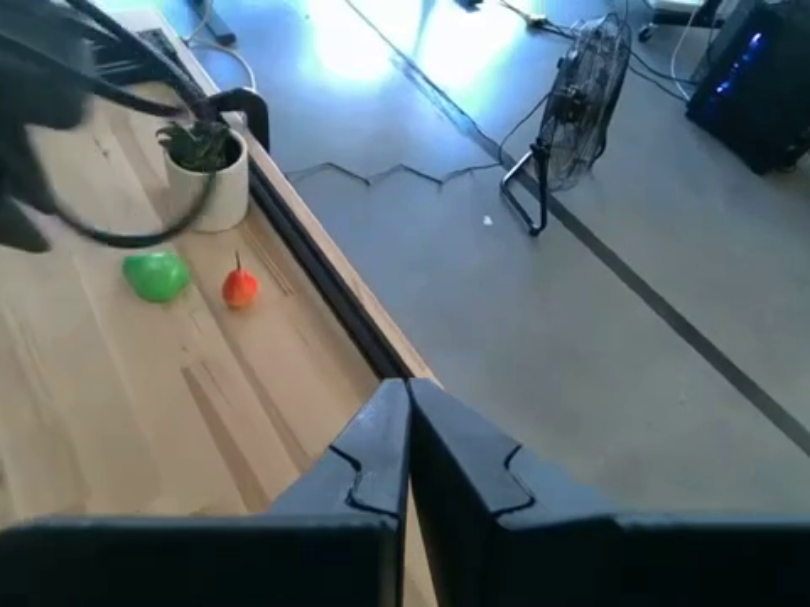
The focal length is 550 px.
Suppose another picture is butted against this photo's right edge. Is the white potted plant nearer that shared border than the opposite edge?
no
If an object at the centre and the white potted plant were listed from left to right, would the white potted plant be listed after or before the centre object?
before
